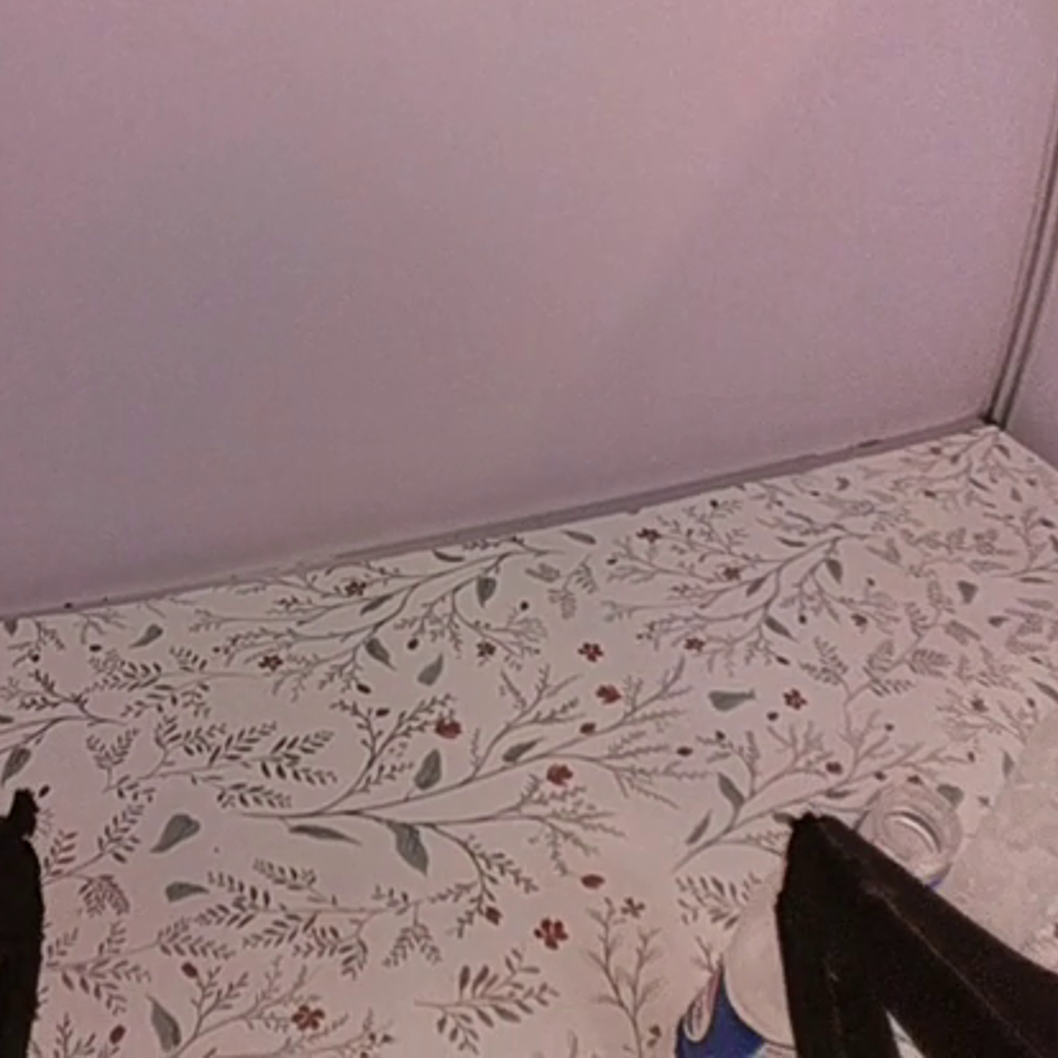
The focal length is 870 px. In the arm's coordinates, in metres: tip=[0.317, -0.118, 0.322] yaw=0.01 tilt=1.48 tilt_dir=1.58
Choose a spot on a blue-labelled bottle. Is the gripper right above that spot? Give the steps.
Blue-labelled bottle: pixel (734, 1018)
Where the gripper would land: below the picture
Offset right in the picture ≈ 0.115 m
Offset up in the picture ≈ 0.049 m
Picture right, in the arm's axes = (cos(yaw), sin(yaw)) = (cos(0.01), sin(0.01)) = (1.000, 0.010)
Picture up, in the arm's axes = (-sin(yaw), cos(yaw)) = (-0.010, 1.000)
Move = offset right × picture right + offset up × picture up = 0.115 × (1.000, 0.010) + 0.049 × (-0.010, 1.000) = (0.115, 0.050) m
Target = tip + move = (0.317, -0.118) + (0.115, 0.050) = (0.432, -0.068) m
Distance to move = √(0.115² + 0.050²) = 0.125 m
Lined up (within 0.02 m)? 0.125 ≥ 0.02, so no
